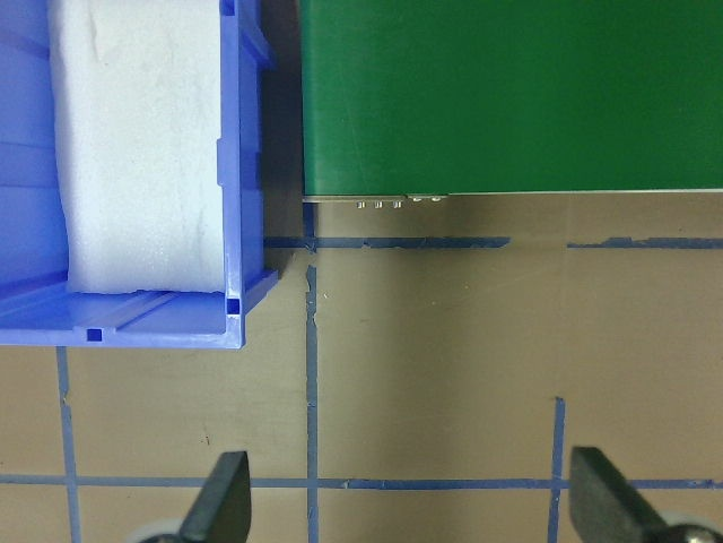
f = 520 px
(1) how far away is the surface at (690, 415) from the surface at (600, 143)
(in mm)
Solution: It's about 294 mm.
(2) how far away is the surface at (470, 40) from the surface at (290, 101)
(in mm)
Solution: It's about 164 mm.
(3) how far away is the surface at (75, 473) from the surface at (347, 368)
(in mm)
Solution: It's about 292 mm.
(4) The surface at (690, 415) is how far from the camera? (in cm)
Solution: 50.8 cm.
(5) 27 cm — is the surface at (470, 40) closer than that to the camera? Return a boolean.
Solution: False
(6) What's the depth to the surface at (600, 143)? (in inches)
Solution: Looks like 15.8 in.
